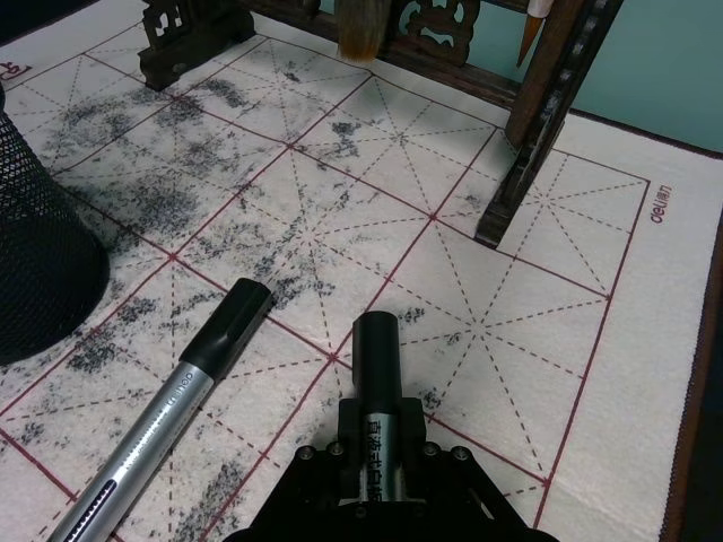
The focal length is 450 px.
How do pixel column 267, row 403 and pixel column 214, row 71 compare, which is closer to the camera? pixel column 267, row 403
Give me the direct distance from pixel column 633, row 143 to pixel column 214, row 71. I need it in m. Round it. 0.30
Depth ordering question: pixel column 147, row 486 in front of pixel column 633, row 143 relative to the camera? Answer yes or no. Yes
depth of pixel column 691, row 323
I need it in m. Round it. 0.21
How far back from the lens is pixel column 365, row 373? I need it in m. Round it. 0.17
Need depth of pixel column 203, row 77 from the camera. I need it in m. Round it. 0.32
